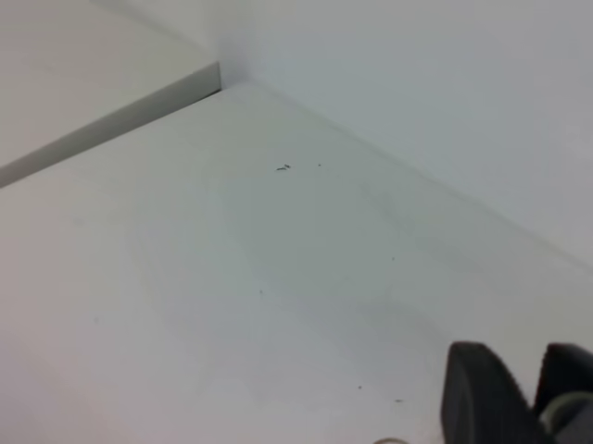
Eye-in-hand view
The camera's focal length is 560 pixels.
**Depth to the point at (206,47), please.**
Roughly 58 cm.

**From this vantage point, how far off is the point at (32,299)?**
Somewhere near 37 cm.

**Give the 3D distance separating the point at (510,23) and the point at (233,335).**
Around 26 cm.

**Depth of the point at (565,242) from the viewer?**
Looks like 40 cm.

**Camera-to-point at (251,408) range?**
About 32 cm from the camera.

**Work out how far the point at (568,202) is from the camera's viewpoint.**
Maybe 39 cm.

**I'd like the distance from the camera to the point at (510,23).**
Around 35 cm.

